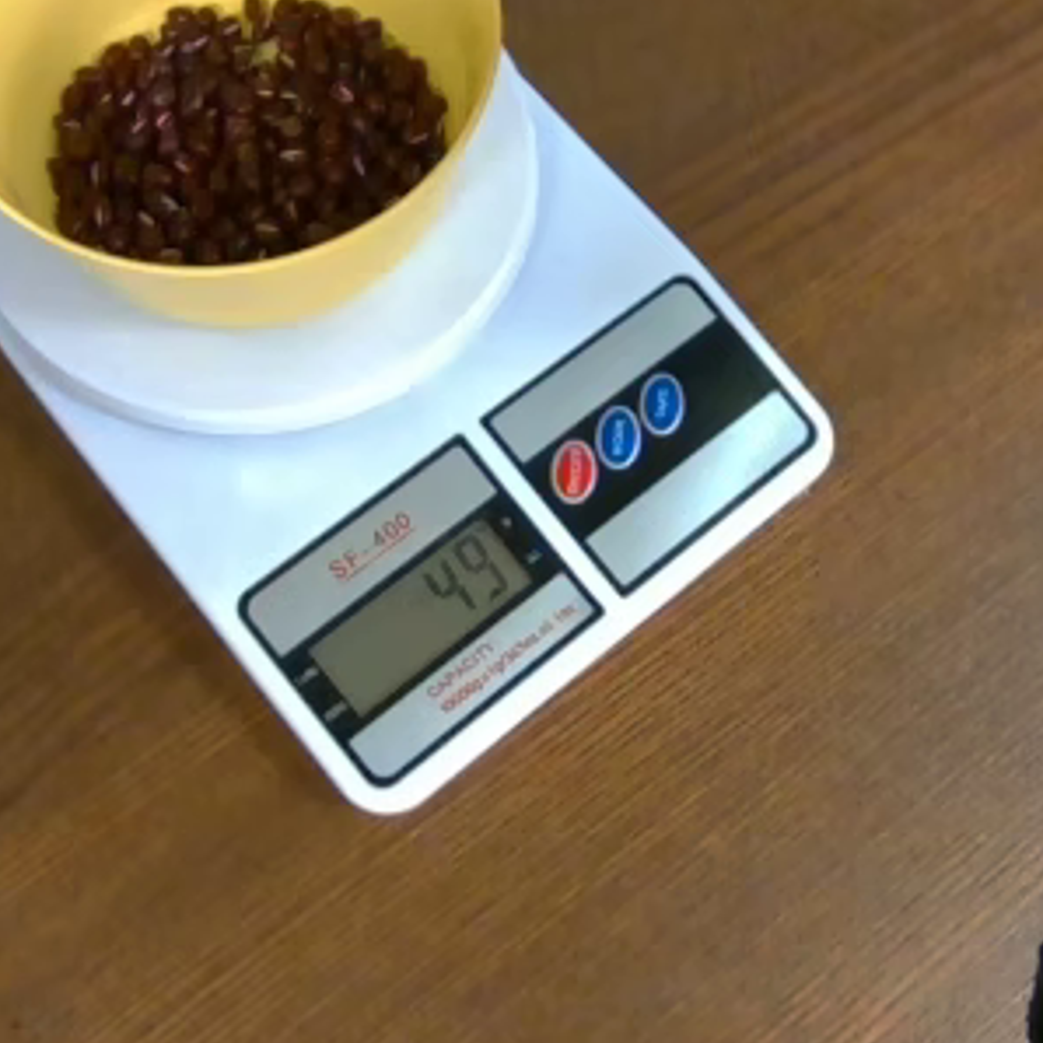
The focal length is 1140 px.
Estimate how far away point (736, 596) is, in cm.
29.2
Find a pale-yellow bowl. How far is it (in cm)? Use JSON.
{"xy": [36, 1], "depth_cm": 25.5}
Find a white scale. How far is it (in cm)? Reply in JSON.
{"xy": [432, 477], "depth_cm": 27.4}
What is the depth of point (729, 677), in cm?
28.6
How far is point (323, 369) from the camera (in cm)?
26.6
